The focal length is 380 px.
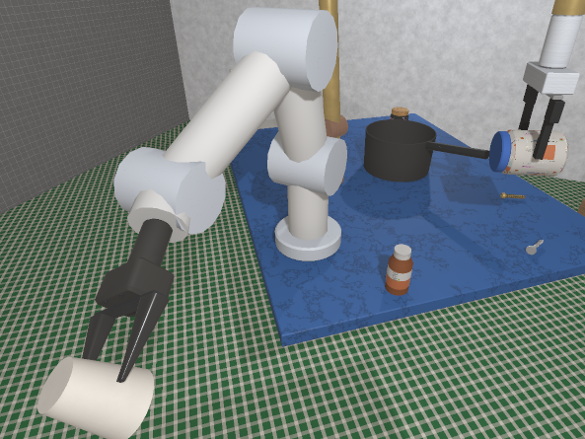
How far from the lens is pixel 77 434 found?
57.46 inches

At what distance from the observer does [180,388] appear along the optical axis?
159.8cm

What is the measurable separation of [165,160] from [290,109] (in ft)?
0.680

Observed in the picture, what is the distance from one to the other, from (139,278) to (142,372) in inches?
4.09

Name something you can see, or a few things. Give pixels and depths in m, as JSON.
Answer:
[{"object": "jar", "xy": [520, 152], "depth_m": 0.644}, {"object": "cup", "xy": [97, 398], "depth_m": 0.393}, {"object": "pot", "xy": [405, 156], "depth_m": 1.027}, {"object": "bottle", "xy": [399, 270], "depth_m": 0.677}]

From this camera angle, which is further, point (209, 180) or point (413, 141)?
point (413, 141)

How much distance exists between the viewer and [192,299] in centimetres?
200.8

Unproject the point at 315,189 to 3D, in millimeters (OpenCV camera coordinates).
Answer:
(43, -56, 717)

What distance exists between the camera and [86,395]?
38.7cm

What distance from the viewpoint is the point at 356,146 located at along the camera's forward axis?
1.289m

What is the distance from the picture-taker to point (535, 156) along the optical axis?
62.9 centimetres

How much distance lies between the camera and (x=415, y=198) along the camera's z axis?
0.997 m

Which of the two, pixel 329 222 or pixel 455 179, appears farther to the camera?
pixel 455 179

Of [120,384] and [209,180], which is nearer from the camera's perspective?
[120,384]

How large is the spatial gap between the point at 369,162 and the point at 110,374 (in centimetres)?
86.9

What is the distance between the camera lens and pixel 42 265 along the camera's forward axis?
2.262 m

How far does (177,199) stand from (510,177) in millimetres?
972

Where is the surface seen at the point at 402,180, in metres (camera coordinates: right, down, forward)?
(0.310, -0.113, 1.069)
